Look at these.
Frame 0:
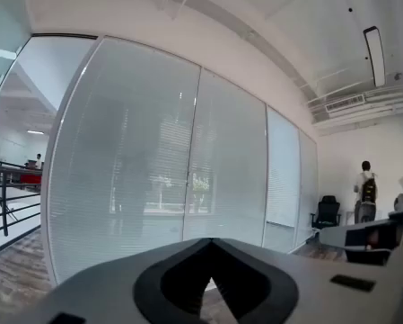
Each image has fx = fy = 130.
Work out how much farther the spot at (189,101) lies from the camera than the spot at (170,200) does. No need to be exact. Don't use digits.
twenty-five centimetres
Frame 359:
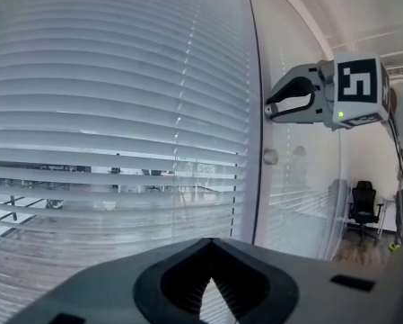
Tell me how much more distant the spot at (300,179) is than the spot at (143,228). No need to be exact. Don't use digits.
twenty-three centimetres
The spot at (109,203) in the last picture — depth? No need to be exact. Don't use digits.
fifteen centimetres
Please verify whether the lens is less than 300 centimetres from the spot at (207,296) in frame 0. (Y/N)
Y
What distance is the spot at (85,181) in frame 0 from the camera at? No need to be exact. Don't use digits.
ninety-eight centimetres
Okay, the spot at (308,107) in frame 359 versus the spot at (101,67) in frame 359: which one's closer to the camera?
the spot at (101,67) in frame 359
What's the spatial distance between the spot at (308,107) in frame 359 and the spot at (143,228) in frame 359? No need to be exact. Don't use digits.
thirty-one centimetres
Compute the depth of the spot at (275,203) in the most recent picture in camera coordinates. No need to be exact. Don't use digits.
thirty-two centimetres
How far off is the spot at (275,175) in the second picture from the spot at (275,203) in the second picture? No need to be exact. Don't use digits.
seven centimetres
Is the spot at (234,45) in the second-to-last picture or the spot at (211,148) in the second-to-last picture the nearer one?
the spot at (211,148) in the second-to-last picture
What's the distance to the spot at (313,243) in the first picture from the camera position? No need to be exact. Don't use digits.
two hundred thirty-eight centimetres
